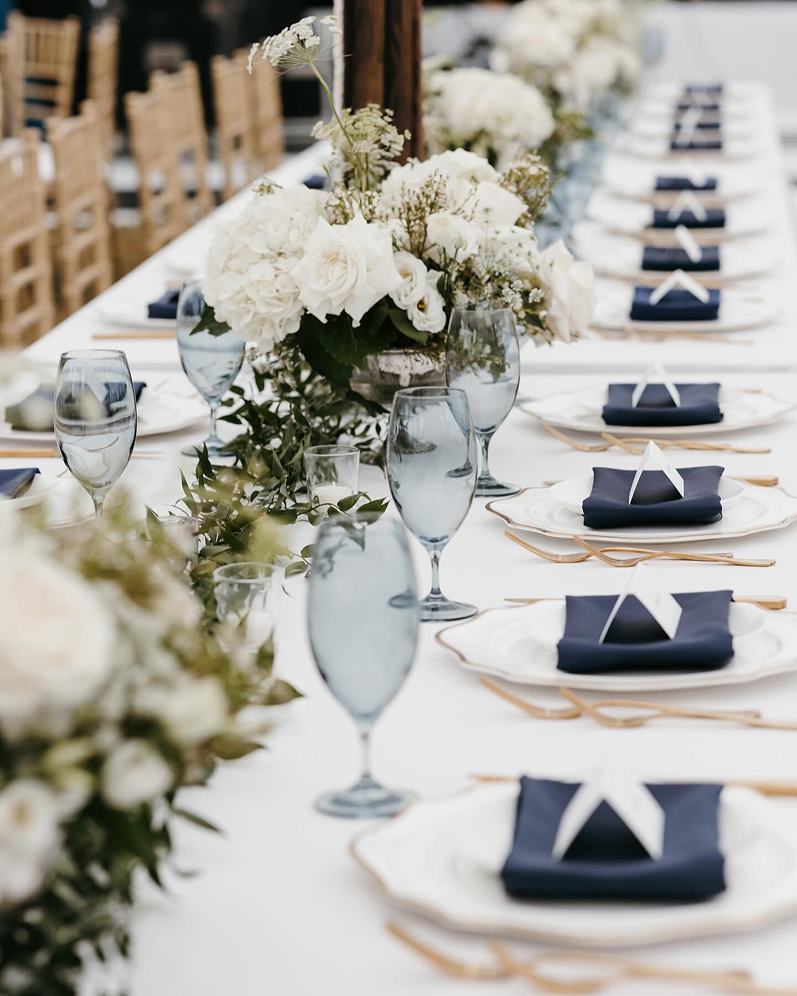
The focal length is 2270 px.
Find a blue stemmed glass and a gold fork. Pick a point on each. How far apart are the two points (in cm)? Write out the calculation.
Blue stemmed glass: at (362, 636), depth ≈ 133.2 cm
Gold fork: at (646, 440), depth ≈ 212.1 cm
Difference across the image ≈ 28.6 cm
Depth difference = 212.1 - 133.2 = 78.9 cm
Distance = sqrt(difference across the image^2 + depth difference^2) = sqrt(28.6^2 + 78.9^2) = 83.9 cm
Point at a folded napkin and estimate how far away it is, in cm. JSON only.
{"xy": [615, 847], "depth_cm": 129.1}
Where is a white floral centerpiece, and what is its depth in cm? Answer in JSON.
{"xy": [384, 245], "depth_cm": 191.1}
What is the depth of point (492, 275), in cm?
198.6
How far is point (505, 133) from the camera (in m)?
3.035
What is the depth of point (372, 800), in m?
1.388
